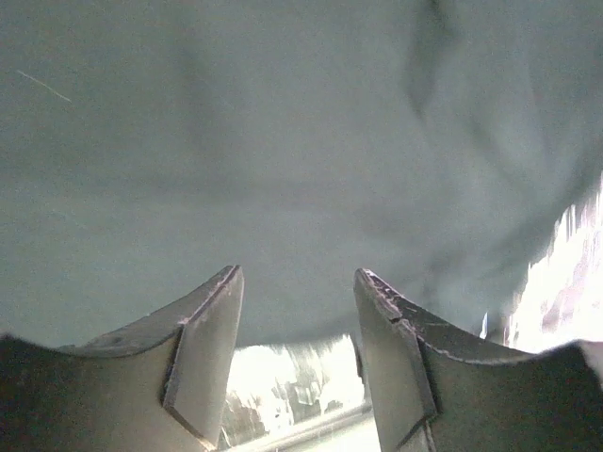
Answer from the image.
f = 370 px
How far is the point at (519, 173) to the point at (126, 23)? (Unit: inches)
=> 12.8 in
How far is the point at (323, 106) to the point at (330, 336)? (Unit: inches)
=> 7.7 in
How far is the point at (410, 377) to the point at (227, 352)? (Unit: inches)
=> 2.6 in
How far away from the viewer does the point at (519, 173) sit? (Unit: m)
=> 0.329 m
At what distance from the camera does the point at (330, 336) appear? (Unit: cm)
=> 32.7 cm
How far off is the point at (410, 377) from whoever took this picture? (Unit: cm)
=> 7.7 cm
